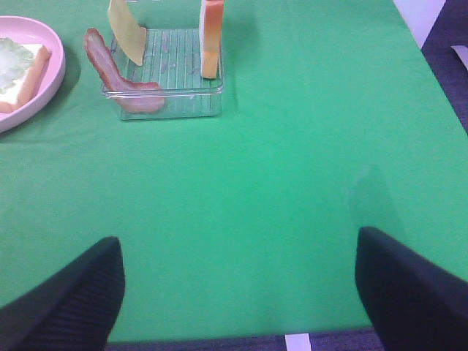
- Switching this landscape shot to portrait by rotating it 90 degrees to the right, is the bread slice at (212, 10) above or below the pink-red bacon strip?
- Below
- If the bread slice at (212, 10) were nudged slightly to the left in the image, would the gap between it and the pink-red bacon strip in the photo shrink?
- Yes
